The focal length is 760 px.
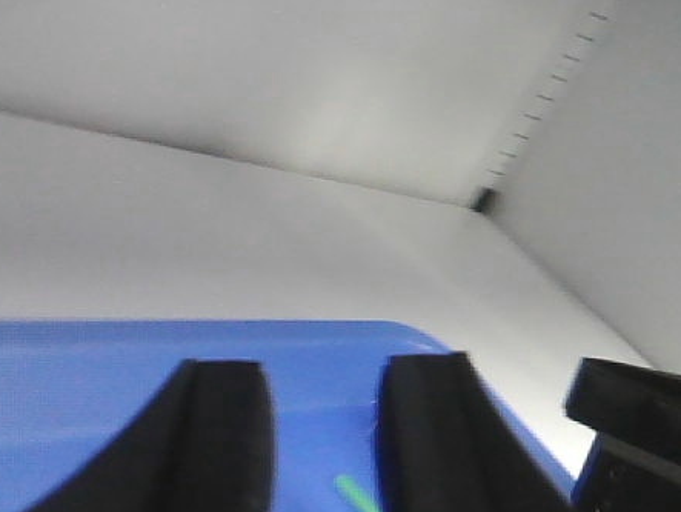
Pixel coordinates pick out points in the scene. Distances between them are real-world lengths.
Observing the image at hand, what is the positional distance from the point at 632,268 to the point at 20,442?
0.49 meters

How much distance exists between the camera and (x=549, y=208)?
0.65 metres

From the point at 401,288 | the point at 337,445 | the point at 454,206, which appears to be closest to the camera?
the point at 337,445

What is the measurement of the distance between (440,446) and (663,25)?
0.58 meters

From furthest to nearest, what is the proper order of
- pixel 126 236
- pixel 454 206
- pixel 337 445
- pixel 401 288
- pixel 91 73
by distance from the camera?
pixel 454 206 → pixel 401 288 → pixel 91 73 → pixel 126 236 → pixel 337 445

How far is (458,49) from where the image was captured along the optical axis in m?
0.56

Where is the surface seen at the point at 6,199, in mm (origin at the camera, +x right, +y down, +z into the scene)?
(-149, -26, 338)

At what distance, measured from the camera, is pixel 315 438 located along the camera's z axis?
1.026ft

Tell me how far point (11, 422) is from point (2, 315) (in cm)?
5.7

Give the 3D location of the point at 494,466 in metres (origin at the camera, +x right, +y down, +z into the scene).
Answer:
(0.017, 0.024, 0.088)

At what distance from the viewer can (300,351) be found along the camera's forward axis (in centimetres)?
31.8

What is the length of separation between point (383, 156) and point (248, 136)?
13.0 cm

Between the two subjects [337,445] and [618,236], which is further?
[618,236]

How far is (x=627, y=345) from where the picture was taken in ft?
1.95

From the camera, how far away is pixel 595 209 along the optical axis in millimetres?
623

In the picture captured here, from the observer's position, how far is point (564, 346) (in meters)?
0.53

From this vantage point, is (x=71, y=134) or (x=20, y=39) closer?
(x=20, y=39)

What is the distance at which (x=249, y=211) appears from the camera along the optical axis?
0.45m

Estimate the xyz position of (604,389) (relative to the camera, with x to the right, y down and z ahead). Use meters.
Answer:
(0.087, 0.044, 0.256)

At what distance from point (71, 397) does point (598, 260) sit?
477 mm

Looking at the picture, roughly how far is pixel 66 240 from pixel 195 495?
280 mm

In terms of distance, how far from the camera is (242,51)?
455 millimetres

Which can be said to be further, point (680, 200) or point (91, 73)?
point (680, 200)
